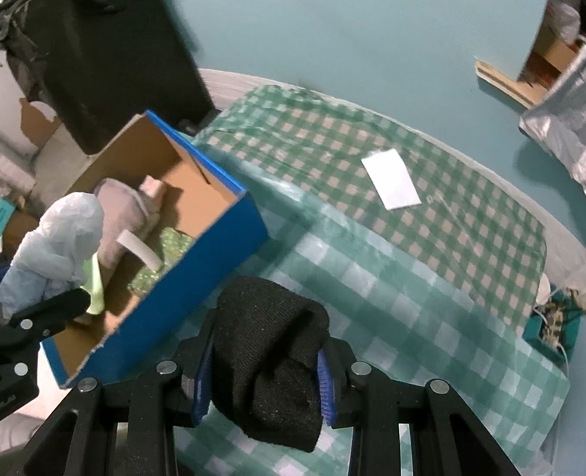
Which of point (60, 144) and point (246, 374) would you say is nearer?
point (246, 374)

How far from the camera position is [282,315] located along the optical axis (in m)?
0.10

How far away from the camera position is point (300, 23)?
57.8 centimetres

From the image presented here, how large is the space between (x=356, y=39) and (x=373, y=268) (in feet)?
2.00

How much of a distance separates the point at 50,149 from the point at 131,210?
8.211ft

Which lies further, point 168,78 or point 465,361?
point 168,78

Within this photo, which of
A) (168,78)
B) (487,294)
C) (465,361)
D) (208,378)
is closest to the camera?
(208,378)

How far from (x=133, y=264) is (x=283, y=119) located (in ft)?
2.32

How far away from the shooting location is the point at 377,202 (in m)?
0.69

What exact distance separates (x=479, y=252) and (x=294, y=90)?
0.78 metres

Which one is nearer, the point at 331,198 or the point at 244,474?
the point at 244,474

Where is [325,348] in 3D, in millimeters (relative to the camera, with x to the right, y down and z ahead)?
(12, 40, 92)

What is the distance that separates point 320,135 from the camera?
32.23 inches

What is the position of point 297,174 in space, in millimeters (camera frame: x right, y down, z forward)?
(15, -185, 774)

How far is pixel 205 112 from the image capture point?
3.783 ft

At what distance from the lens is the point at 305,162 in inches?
30.84

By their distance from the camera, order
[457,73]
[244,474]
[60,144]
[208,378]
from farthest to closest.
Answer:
[60,144] > [457,73] > [244,474] > [208,378]

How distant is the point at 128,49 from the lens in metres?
0.62

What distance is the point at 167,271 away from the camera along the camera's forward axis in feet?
0.70

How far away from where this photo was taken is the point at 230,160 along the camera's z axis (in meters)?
0.39

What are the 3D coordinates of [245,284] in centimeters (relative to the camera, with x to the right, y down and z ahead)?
(-2.0, 1.9, 10.9)

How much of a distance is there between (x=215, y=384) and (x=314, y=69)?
34.49 inches

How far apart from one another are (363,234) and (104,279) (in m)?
0.35
